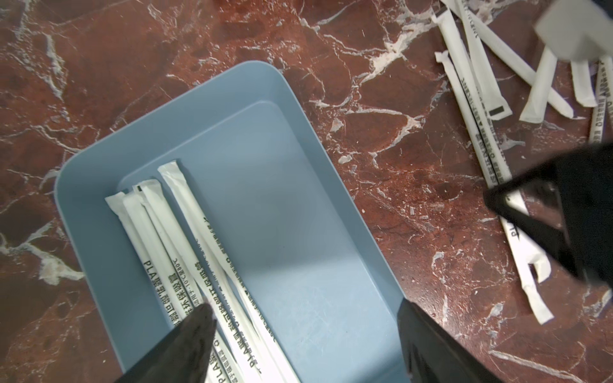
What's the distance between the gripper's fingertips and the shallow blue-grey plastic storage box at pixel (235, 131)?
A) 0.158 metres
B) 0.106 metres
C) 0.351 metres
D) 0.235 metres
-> A)
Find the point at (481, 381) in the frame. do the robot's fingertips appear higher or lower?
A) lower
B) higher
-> B)
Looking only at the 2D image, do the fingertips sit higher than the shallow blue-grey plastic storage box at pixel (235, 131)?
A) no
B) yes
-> A)
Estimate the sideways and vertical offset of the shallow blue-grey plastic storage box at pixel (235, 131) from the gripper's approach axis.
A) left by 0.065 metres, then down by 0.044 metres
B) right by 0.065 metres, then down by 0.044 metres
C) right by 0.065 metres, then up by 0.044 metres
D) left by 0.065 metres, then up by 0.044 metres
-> D)
